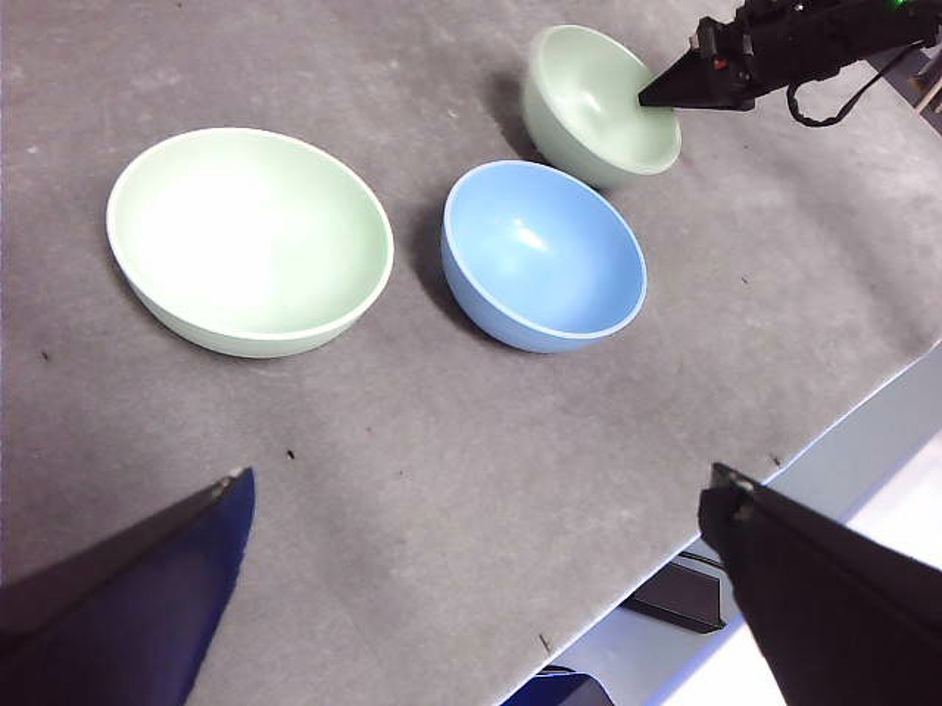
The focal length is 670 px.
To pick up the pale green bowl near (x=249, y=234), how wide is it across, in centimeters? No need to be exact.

Maybe 14cm.

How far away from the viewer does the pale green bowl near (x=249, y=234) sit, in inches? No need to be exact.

It's 16in away.

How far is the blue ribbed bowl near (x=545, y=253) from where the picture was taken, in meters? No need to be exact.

Estimated at 0.48m.

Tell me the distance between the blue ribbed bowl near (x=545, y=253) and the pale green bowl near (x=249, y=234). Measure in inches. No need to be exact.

roughly 8in

